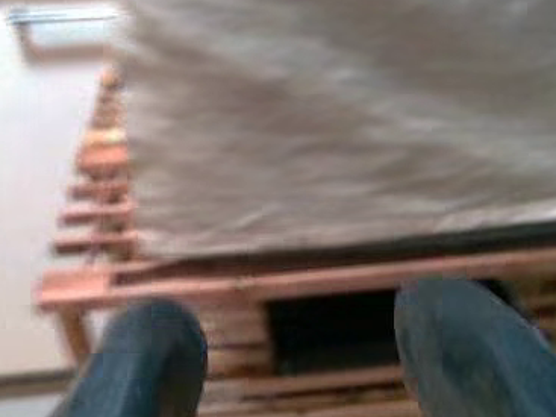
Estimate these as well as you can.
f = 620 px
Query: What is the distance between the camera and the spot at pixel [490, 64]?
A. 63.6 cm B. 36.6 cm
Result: B
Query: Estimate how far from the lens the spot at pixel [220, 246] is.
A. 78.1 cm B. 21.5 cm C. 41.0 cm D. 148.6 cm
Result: C
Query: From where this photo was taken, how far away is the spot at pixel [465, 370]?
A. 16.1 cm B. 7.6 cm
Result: B
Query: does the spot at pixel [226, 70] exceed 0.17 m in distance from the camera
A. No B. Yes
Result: B
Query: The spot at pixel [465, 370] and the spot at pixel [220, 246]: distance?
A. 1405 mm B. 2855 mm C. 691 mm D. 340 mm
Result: D
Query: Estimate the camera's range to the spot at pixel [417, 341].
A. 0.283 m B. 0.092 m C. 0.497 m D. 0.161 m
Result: B
